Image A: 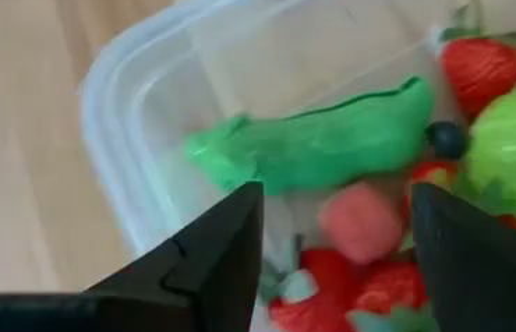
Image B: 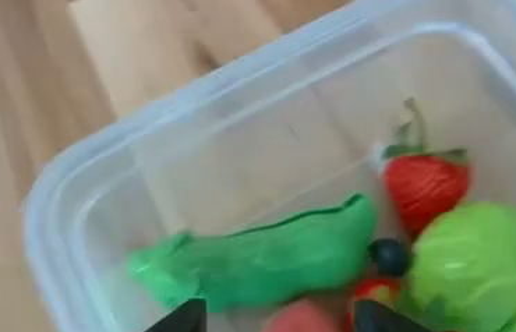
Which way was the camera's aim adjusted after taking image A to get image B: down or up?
up
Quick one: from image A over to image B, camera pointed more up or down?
up
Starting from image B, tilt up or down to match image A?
down
